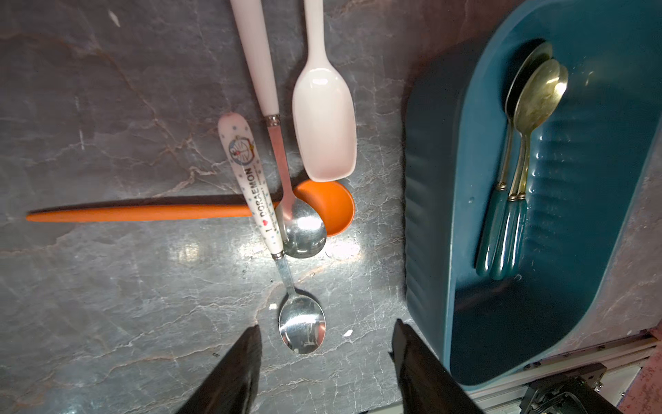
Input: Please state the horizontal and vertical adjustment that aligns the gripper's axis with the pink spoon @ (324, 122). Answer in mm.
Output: 3 left and 67 up
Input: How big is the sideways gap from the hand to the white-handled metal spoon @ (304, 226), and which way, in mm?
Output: 16 left
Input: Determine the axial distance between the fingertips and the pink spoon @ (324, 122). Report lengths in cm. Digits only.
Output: 8.1
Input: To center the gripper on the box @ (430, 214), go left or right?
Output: right
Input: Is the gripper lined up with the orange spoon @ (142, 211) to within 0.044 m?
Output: No
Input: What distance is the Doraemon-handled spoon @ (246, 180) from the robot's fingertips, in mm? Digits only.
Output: 82
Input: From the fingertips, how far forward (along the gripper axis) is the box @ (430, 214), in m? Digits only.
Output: 0.065
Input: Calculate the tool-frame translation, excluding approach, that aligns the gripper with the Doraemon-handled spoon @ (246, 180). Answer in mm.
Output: 44 left and 43 up
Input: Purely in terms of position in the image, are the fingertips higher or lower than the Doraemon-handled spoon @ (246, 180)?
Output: Lower
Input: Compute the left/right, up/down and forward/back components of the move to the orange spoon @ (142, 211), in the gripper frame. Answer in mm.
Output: 105 left, 26 up and 54 forward
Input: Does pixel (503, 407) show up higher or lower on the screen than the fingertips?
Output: Lower
